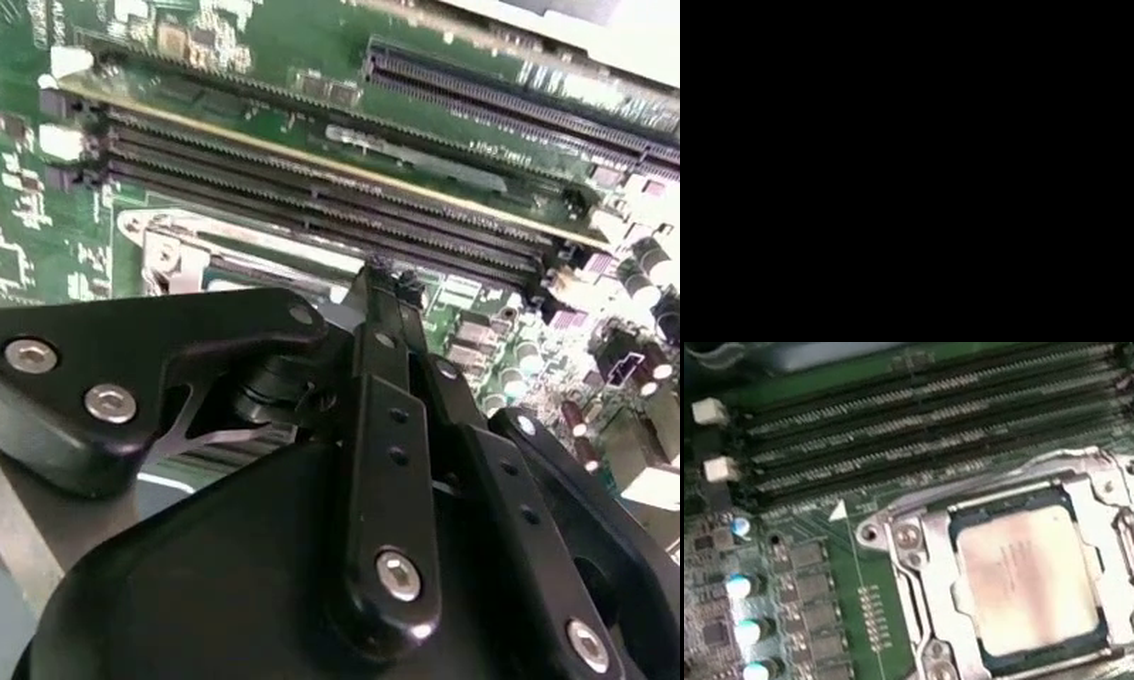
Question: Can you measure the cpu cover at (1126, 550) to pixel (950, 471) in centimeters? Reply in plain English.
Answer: About 6.5 cm apart.

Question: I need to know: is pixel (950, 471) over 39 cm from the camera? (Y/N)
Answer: N

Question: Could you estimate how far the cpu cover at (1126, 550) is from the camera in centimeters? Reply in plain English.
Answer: Maybe 18.6 cm.

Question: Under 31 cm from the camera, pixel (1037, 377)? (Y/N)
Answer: Y

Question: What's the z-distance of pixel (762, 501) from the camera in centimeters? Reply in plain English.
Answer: The depth is 19.5 cm.

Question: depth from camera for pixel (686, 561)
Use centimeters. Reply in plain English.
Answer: Close to 19.8 cm.

